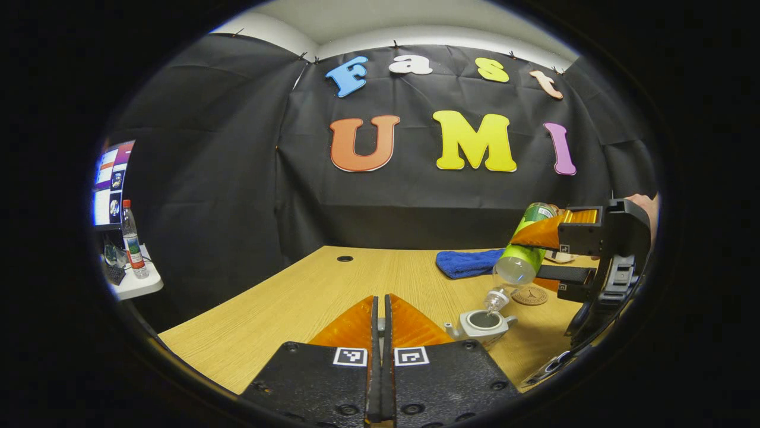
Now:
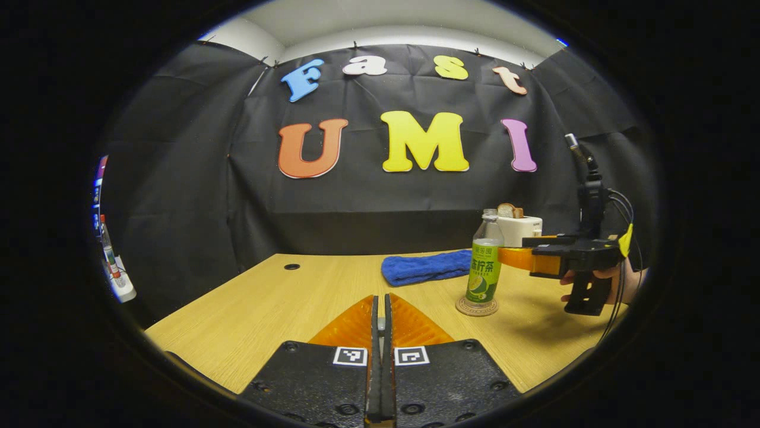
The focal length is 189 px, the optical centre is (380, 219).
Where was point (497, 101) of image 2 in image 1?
[538, 104]
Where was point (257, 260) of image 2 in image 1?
[306, 252]
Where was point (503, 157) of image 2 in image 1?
[547, 159]
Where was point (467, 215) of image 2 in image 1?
[516, 214]
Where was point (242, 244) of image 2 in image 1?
[289, 235]
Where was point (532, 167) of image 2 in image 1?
[572, 171]
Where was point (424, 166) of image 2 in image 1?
[475, 165]
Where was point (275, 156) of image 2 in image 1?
[327, 149]
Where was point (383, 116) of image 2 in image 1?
[435, 115]
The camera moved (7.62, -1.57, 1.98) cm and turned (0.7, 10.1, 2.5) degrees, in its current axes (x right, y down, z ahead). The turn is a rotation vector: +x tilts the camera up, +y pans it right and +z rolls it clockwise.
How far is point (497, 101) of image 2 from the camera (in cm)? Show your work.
Match in image 1: (538, 104)
Lens distortion: too large to triangulate
Depth by eye ≈ 61.8 cm
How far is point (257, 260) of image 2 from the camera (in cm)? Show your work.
Match in image 1: (306, 252)
Lens distortion: too large to triangulate
Depth by eye ≈ 70.4 cm
